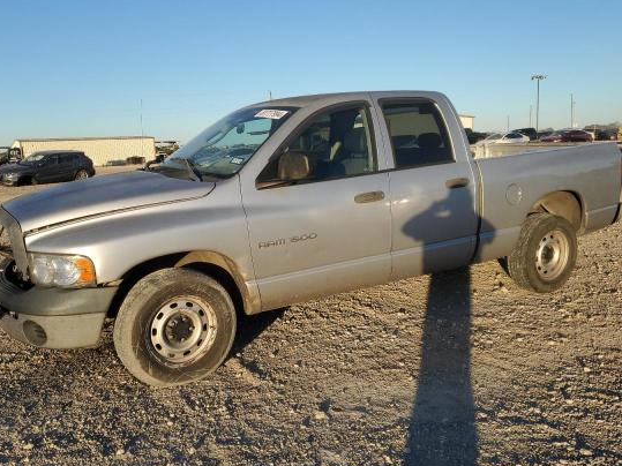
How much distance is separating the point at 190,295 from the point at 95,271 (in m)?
0.63

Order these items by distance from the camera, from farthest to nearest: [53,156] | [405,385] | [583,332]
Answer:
[53,156] → [583,332] → [405,385]

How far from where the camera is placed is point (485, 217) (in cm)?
459

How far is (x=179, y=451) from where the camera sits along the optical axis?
2819mm

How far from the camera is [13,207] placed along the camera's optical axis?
3.59 m

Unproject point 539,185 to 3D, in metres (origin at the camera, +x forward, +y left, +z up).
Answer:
(4.87, -2.18, 0.46)

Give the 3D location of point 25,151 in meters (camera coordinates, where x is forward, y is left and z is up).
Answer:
(50.10, 28.17, 8.04)

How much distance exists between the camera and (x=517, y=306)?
4747 mm

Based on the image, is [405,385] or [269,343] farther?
[269,343]

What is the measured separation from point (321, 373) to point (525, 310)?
2.14 meters

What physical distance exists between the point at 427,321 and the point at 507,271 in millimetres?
1676

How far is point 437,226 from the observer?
433 centimetres

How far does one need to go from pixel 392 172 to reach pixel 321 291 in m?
1.12

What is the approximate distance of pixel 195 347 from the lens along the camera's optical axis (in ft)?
11.6

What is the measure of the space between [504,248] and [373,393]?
2.27 meters

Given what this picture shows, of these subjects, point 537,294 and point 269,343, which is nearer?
point 269,343

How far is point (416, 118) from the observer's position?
453cm

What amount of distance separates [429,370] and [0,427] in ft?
9.19

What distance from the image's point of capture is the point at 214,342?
3.55m

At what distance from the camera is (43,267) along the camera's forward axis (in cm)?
317

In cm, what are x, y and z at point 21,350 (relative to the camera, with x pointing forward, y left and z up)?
(416, 238, -96)

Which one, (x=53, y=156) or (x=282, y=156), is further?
(x=53, y=156)

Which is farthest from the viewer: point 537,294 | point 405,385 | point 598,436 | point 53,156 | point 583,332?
point 53,156
